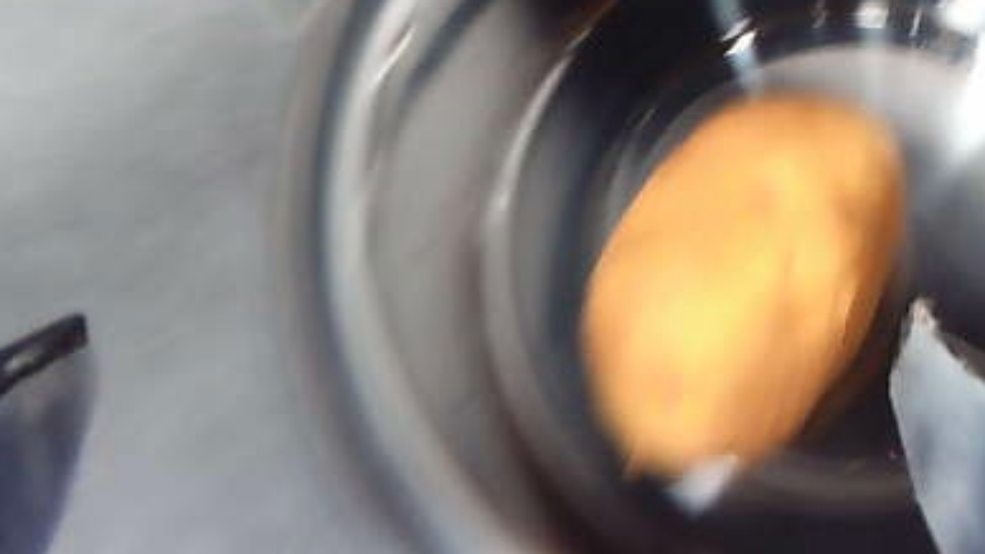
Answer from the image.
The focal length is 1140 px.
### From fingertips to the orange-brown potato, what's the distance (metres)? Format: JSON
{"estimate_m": 0.127}

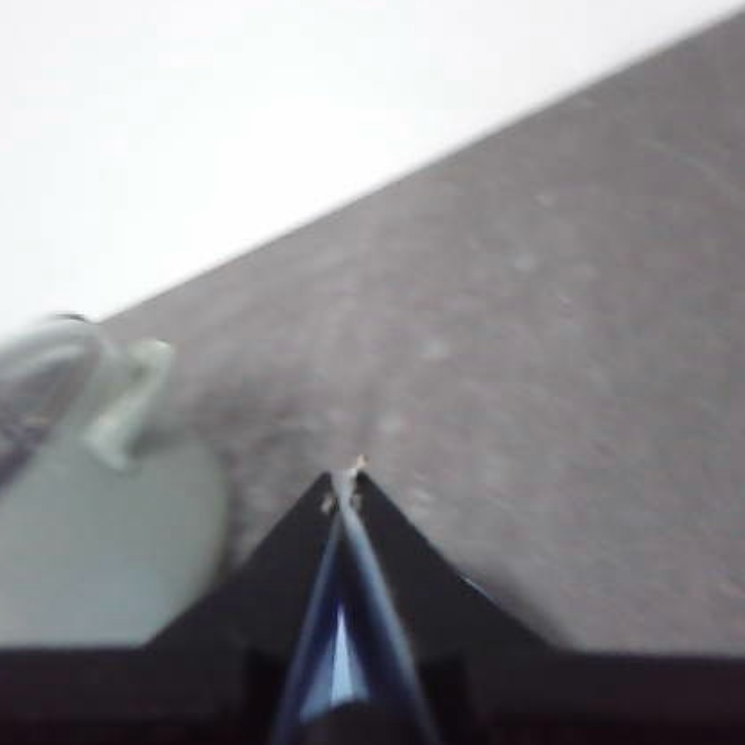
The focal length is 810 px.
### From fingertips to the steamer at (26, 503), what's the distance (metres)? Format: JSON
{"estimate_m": 0.249}

